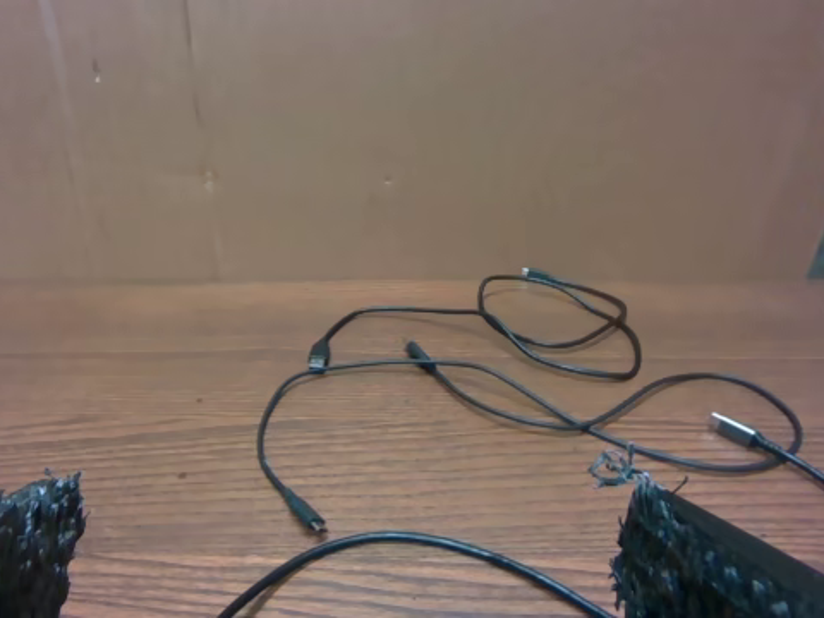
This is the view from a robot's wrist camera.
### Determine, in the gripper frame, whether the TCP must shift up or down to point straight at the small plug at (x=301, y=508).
down

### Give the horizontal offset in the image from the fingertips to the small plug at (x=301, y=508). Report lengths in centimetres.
3.3 centimetres to the left

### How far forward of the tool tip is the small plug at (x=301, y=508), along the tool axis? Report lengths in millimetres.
around 172 millimetres

